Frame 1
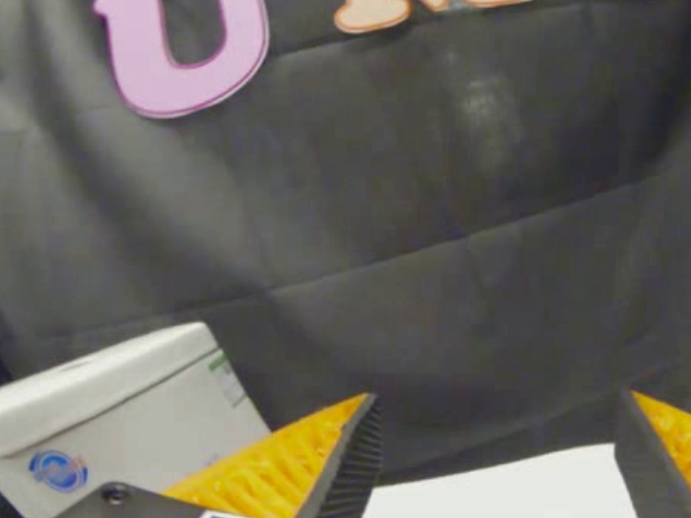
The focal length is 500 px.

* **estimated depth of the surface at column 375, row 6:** 0.68 meters
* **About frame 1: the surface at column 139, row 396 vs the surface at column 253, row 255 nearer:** the surface at column 139, row 396
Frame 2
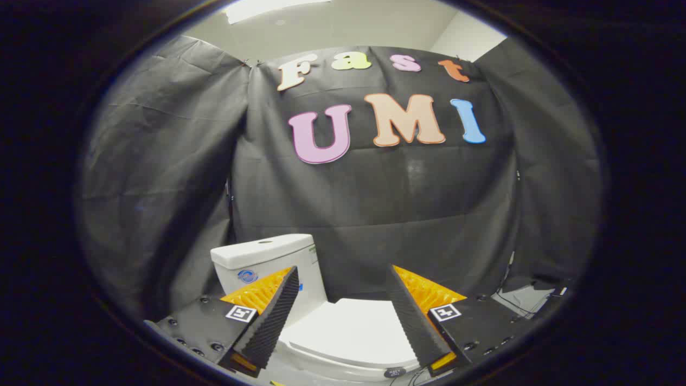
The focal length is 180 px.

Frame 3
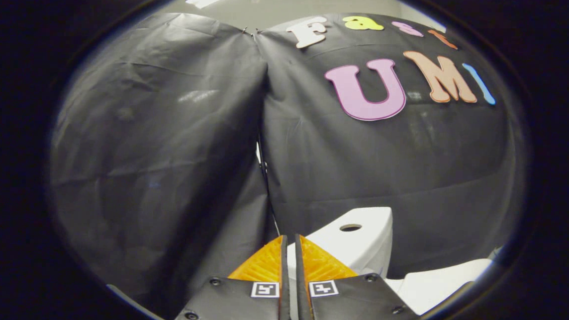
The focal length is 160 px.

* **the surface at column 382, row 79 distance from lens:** 0.47 meters
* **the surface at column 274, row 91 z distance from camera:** 0.71 meters
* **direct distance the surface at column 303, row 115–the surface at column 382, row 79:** 0.38 meters
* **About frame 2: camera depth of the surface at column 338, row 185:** 0.77 meters
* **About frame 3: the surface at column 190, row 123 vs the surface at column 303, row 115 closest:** the surface at column 190, row 123
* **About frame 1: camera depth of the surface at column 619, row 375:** 0.76 meters
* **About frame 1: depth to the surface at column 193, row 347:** 0.61 meters
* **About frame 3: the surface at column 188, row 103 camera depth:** 0.44 meters
